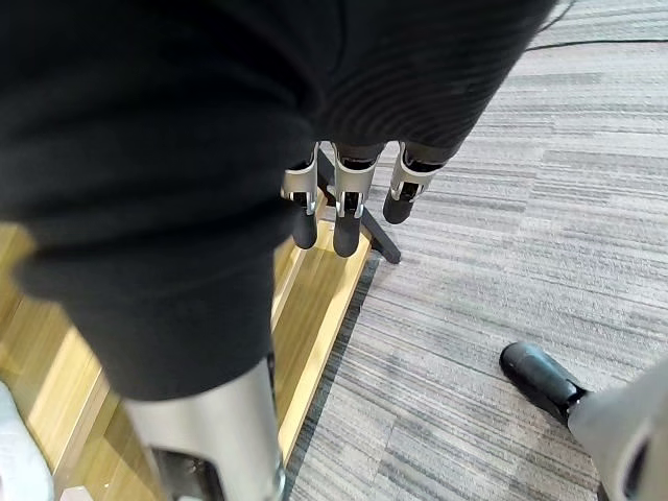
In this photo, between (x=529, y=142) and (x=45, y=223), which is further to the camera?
(x=529, y=142)

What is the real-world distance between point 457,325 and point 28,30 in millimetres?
604

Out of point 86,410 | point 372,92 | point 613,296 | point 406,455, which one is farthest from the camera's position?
point 406,455

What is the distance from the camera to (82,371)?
0.29 m

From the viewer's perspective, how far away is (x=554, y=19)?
648 millimetres

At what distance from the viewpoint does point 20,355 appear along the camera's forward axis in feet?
1.20

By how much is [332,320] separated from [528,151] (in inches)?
19.10

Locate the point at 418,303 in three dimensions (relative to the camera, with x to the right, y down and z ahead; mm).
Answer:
(178, 79, 603)

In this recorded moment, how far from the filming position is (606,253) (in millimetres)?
489

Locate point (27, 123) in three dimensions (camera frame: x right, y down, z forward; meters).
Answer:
(-0.033, -0.016, 0.035)

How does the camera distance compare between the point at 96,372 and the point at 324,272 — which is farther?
the point at 324,272

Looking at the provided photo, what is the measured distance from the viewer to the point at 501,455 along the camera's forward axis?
47.3 centimetres

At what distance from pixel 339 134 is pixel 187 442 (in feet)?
0.24

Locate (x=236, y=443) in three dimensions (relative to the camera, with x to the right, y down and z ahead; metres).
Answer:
(-0.017, 0.035, 0.061)

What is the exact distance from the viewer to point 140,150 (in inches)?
1.54

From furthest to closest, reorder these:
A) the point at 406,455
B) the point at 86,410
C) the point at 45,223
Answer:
the point at 406,455, the point at 86,410, the point at 45,223

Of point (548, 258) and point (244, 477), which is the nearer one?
point (244, 477)

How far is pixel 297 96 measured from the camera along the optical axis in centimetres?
5.1

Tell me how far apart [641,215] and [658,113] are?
191mm

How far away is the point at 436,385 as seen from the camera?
0.54m

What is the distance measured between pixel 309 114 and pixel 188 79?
0.02m

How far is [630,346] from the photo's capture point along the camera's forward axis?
44.0 cm

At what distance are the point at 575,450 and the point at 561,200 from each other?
38.8 centimetres
